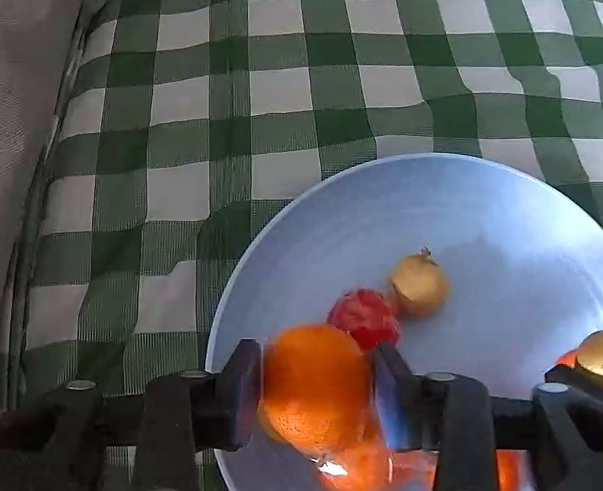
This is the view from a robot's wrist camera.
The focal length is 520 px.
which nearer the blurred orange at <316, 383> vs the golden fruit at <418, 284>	the blurred orange
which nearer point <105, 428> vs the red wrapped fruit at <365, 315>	point <105, 428>
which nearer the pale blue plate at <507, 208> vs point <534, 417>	point <534, 417>
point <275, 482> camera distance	18.3 centimeters
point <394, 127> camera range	26.3 centimeters
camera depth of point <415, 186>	23.1 centimeters
